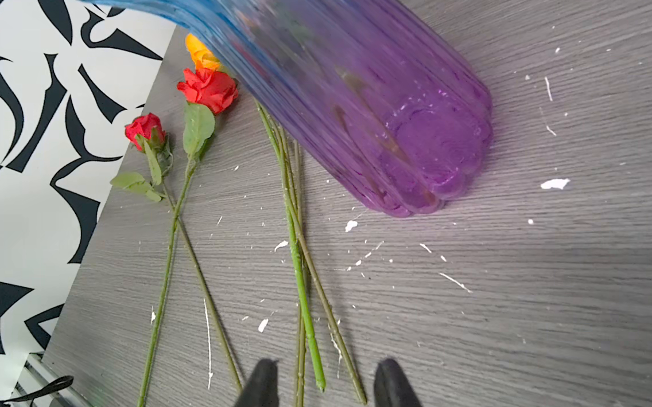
Depth reading at the surface at <11, 279>, in centimetres? No need to be exact. Write numbers in words.

Sixty-seven centimetres.

Tell me if the surface at <306, 32> is nearer to the camera than 10 centimetres. Reply YES or NO.

NO.

Which is the more distant of the surface at <503, 32> and the surface at <638, 200>?

The surface at <503, 32>.

What depth does the camera see the surface at <418, 213> at, in centimetres? No need to be exact. Write numbers in words.

Twenty-four centimetres.

Work out whether the surface at <98, 184> or the surface at <387, 231> is the more distant one.

The surface at <98, 184>.

